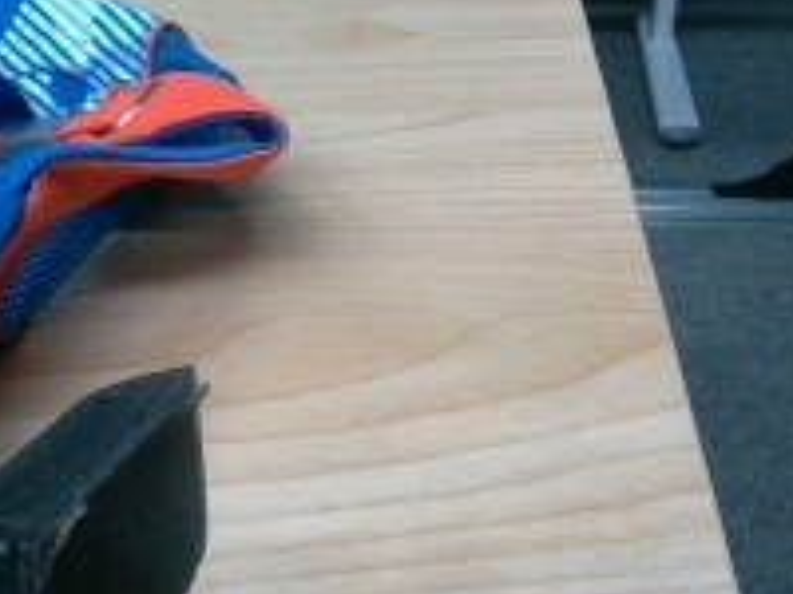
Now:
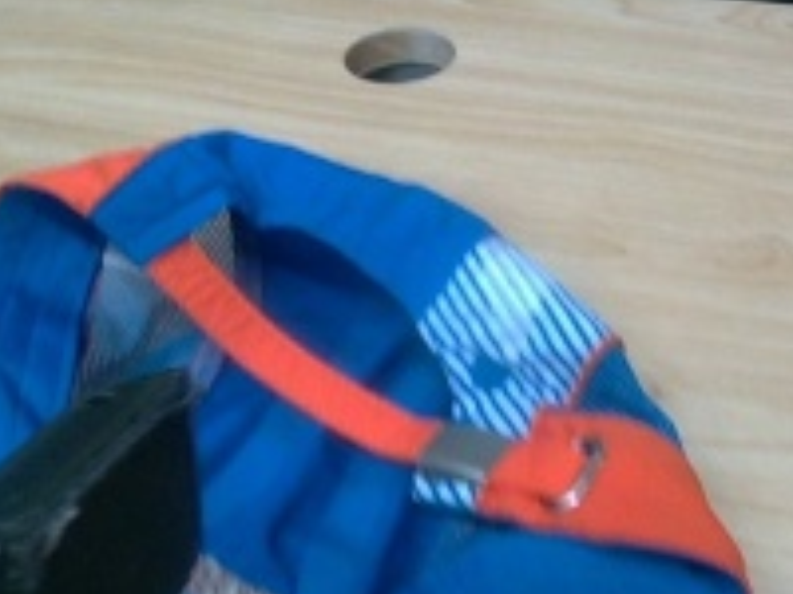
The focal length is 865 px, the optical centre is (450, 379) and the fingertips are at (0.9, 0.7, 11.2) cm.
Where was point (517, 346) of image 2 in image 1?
[85, 50]
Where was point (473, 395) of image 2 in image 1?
[54, 112]
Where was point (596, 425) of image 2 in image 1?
[156, 80]
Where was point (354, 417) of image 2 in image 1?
out of view
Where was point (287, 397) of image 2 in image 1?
out of view
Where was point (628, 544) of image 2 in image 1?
[174, 125]
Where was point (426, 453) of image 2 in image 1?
[0, 145]
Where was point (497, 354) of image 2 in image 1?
[69, 64]
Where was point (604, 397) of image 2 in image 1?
[168, 67]
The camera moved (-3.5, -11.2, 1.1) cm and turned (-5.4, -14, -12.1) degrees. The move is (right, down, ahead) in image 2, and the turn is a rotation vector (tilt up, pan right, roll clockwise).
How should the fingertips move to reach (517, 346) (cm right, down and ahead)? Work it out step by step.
Same point in image 1: (85, 50)
Lens distortion: small
Corrected for the turn = (85, 50) rotated by (5.4, 14, 12.1) degrees = (385, -71)
Disparity in y = -71 - 346 = -417 px
Pixels from centre = -71 - 379 = -450 px
Depth = (focal length * move down - pixels from centre * move ahead) / disparity = (865 * (-11.2) - (-450) * 1.1) / (-417) = (-9688 - (-495)) / (-417) = -9193 / (-417) = 22.0 cm
Right of the camera = (x - centre x) * depth / focal length = (517 - 450) * 22.0 / 865 = 1.7 cm
Down from the camera = (y - centre y) * depth / focal length = (346 - 379) * 22.0 / 865 = -0.8 cm
Offset = (right, down, depth) - fingertips = (1.7, -0.8, 22.0) - (0.9, 0.7, 11.2) = (0.8, -1.5, 10.8) cm
Between the fingers? no
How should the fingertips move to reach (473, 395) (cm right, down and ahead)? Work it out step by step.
Same point in image 1: (54, 112)
Lens distortion: small
Corrected for the turn = (54, 112) rotated by (5.4, 14, 12.1) degrees = (346, -12)
Disparity in y = -12 - 395 = -407 px
Pixels from centre = -12 - 379 = -391 px
Depth = (focal length * move down - pixels from centre * move ahead) / disparity = (865 * (-11.2) - (-391) * 1.1) / (-407) = (-9688 - (-430.1)) / (-407) = -9257.9 / (-407) = 22.7 cm
Right of the camera = (x - centre x) * depth / focal length = (473 - 450) * 22.7 / 865 = 0.6 cm
Down from the camera = (y - centre y) * depth / focal length = (395 - 379) * 22.7 / 865 = 0.4 cm
Offset = (right, down, depth) - fingertips = (0.6, 0.4, 22.7) - (0.9, 0.7, 11.2) = (-0.3, -0.3, 11.5) cm
Between the fingers? no
